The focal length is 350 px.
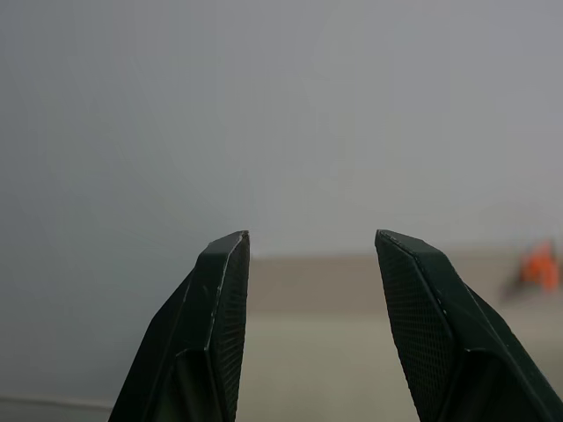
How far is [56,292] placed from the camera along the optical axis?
813 mm

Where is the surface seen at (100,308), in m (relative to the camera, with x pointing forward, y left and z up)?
(0.801, 0.421, -0.225)

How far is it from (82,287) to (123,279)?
0.373ft

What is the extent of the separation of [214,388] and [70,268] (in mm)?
873

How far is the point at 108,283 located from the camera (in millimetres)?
780

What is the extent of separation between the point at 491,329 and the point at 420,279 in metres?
0.015

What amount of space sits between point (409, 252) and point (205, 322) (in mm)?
46

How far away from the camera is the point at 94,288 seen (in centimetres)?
79.0

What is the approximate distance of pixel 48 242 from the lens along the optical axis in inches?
30.93

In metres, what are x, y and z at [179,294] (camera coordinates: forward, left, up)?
(0.069, 0.020, -0.016)

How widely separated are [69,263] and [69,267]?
1.1 cm

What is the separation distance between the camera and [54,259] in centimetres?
79.2

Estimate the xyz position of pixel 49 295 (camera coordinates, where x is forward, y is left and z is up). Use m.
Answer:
(0.819, 0.554, -0.201)

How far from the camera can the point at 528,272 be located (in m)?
0.488

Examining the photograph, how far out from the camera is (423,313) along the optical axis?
0.069 metres

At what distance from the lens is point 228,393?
0.069 metres

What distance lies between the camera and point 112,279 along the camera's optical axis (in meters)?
0.776
